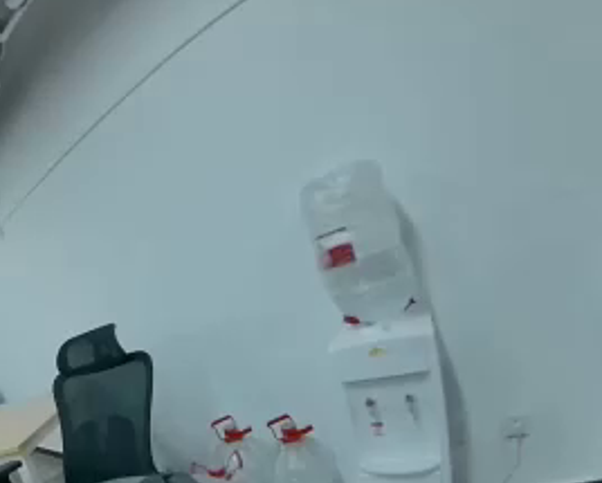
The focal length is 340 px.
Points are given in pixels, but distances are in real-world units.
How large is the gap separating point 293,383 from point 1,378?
3066 mm

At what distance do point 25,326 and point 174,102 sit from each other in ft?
6.872

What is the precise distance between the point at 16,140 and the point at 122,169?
3.902 feet

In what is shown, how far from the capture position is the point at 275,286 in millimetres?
1386

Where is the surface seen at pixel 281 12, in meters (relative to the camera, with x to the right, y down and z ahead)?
(-0.018, -0.908, 1.308)

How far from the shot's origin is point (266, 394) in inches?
55.66

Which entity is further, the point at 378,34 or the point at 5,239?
the point at 5,239

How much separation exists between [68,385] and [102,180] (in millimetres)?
1108

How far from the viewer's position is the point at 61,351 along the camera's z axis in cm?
114.0

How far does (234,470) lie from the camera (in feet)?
3.233

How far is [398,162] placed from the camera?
1.234 meters

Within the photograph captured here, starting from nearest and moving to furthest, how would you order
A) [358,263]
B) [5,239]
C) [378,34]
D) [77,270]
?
[358,263] < [378,34] < [77,270] < [5,239]

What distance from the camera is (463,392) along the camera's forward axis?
1.179m

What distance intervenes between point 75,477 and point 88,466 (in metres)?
0.086

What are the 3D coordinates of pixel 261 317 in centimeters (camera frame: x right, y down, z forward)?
(-15.5, 31.6, 140.8)

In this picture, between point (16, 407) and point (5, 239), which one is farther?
point (5, 239)

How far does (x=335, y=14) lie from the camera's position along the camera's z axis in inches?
49.38

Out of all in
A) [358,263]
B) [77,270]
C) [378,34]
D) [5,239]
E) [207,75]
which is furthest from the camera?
[5,239]

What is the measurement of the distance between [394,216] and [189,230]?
870 mm

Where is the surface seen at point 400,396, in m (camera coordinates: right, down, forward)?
(0.306, 0.423, 0.949)

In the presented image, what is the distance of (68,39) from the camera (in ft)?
5.413

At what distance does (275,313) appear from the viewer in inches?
54.71

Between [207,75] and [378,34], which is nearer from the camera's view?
[378,34]
